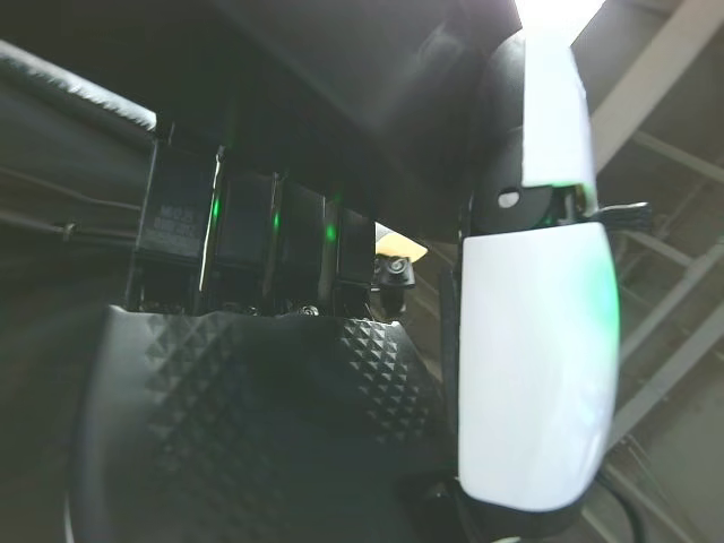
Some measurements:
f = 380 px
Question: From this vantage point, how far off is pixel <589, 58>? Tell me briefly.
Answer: Estimated at 6.9 feet.

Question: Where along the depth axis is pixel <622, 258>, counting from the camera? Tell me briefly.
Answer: Roughly 6.9 feet.

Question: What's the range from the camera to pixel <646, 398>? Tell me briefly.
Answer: About 7.0 feet.

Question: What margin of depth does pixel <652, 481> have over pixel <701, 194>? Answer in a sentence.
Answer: Depth difference is 1.3 feet.

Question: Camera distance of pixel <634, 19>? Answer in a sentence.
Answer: I'd say 6.6 feet.

